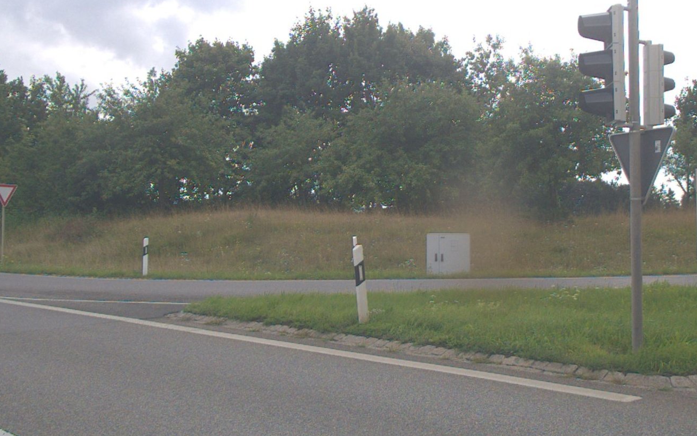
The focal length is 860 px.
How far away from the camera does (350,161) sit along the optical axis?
38466 millimetres

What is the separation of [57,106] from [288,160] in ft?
64.6

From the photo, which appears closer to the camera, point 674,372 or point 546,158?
point 674,372

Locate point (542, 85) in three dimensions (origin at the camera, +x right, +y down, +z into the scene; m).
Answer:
(6.80, -4.42, 29.88)

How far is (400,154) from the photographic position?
1442 inches

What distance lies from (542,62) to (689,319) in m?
21.5

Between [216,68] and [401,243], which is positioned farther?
[216,68]

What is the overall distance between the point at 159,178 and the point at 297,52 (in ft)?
58.1

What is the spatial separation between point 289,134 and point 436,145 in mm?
9967

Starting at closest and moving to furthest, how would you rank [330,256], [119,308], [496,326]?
[496,326] → [119,308] → [330,256]

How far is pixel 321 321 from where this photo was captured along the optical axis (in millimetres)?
11241

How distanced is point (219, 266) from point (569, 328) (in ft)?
65.8

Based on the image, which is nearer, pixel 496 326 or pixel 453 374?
pixel 453 374

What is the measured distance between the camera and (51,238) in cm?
3702

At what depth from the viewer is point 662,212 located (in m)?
31.1

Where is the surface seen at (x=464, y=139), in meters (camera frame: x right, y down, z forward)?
(5.11, -3.27, 37.61)

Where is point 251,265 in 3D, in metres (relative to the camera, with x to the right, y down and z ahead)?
(-3.20, 1.49, 28.80)

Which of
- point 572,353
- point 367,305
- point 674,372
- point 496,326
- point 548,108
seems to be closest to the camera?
point 674,372

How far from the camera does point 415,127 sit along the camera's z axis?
1474 inches

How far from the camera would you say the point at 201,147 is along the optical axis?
134ft

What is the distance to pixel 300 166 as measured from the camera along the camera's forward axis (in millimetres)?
43549

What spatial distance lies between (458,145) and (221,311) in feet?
83.5

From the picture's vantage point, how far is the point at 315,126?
1774 inches
